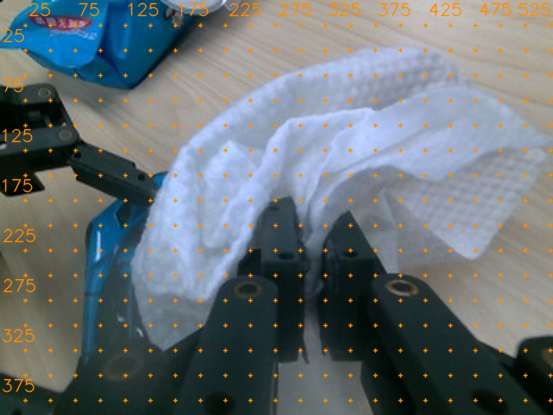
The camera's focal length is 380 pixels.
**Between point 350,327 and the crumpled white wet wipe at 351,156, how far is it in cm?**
3.7 cm

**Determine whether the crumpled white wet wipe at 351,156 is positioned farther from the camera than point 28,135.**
no

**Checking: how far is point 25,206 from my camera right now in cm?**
23.7 cm

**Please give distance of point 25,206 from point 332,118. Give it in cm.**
23.1 cm

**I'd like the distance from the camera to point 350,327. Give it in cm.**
6.9 cm

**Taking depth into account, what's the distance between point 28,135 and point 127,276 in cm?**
6.9 cm

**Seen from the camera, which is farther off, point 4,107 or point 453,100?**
point 4,107

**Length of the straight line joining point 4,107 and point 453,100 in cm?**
16.6 cm

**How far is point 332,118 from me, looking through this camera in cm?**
8.9 cm

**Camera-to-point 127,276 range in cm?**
15.9 cm

